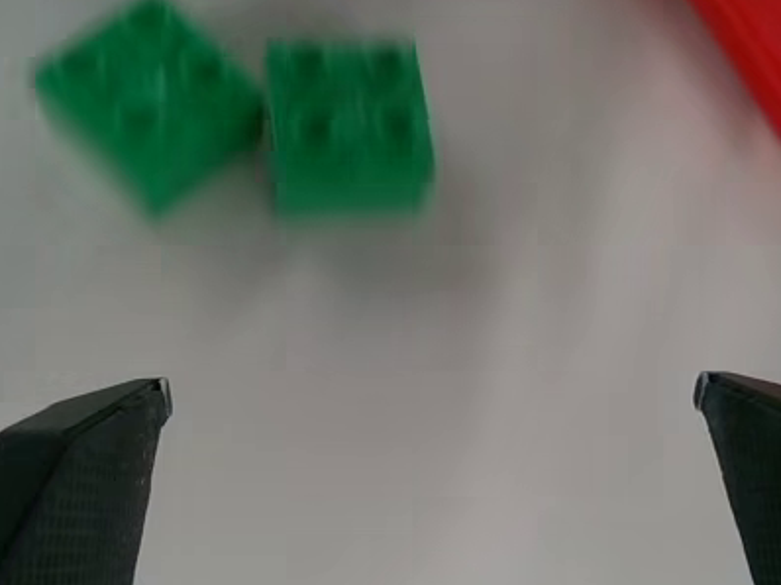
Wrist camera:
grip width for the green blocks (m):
0.032
